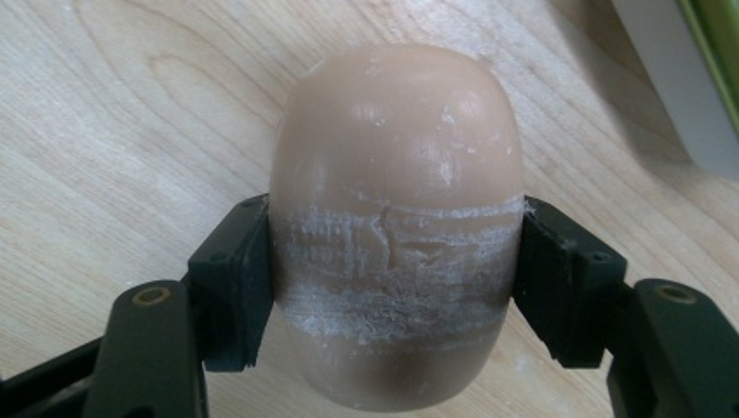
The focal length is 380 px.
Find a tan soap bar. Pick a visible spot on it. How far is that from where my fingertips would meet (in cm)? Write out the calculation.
Where the fingertips would meet: at (398, 230), depth ≈ 11.2 cm
Tan soap bar: at (396, 216), depth ≈ 6.7 cm
Ahead = object depth - fingertip depth = 6.7 - 11.2 = -4.5 cm
Right of the fingertips ≈ -0.4 cm
Down from the fingertips ≈ -0.5 cm
Straight-line distance = sqrt(ahead^2 + right^2 + down^2) = sqrt((-4.5)^2 + (-0.4)^2 + (-0.5)^2) = 4.5 cm
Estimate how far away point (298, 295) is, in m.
0.07
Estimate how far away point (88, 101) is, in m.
0.10
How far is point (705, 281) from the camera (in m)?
0.14
